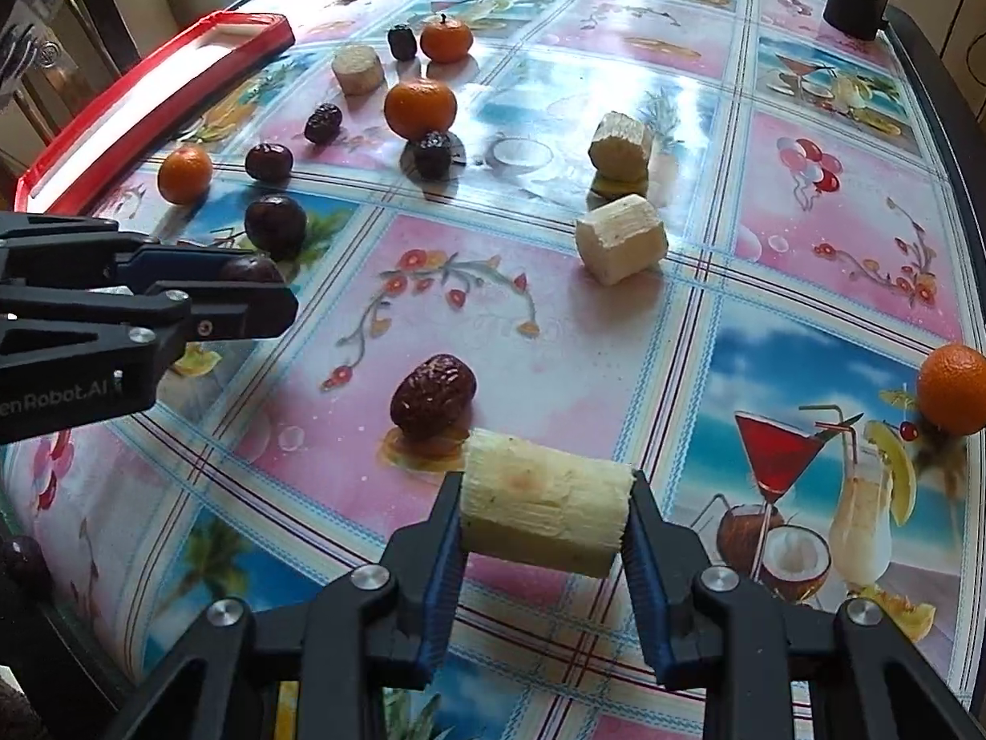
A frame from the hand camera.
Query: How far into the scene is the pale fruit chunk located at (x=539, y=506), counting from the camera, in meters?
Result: about 0.094 meters
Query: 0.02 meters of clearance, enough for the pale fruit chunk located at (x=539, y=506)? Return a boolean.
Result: false
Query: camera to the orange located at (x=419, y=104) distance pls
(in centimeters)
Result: about 20.5 centimeters
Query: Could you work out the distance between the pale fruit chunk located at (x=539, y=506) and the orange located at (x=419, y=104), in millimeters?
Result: about 195 millimeters
